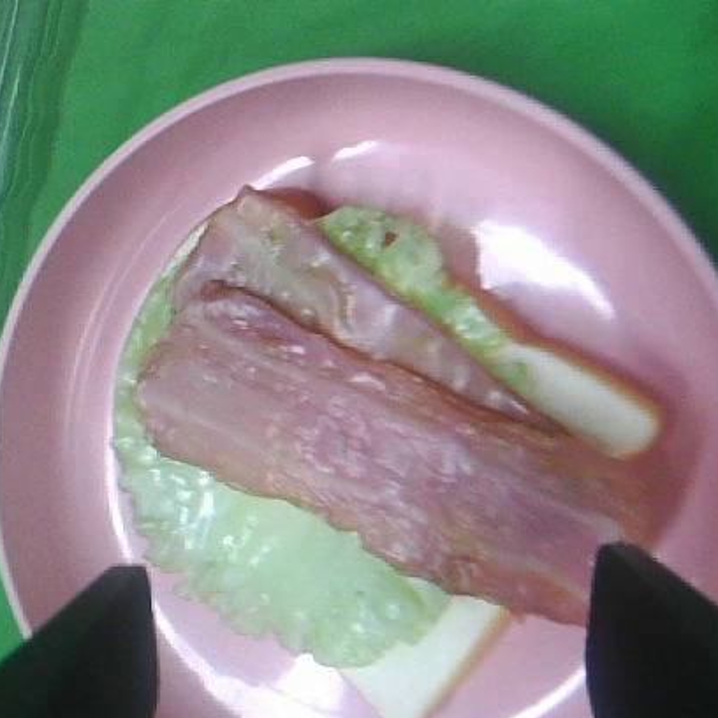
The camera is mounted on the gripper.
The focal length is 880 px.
- Determine the left-right offset of the bacon at (488, 505) from the fingertips. Report lengths in cm.
- 3.2 cm to the right
- How far forward must the end effector still travel before its fingertips come level with the bacon at (488, 505) in cm?
- 8.1 cm
